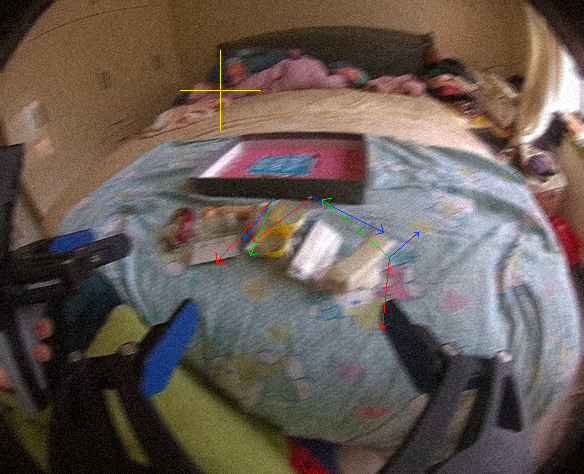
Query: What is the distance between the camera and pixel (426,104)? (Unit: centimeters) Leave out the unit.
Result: 88.6
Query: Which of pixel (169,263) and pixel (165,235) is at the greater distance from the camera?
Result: pixel (165,235)
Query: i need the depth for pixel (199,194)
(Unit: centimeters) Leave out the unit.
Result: 37.4
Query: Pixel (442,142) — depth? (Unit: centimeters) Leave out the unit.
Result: 51.0
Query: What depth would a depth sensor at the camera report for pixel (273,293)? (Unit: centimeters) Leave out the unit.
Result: 23.0
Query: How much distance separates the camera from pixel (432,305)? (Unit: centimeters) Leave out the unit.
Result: 18.8
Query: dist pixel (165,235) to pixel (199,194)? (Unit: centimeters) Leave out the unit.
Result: 10.0
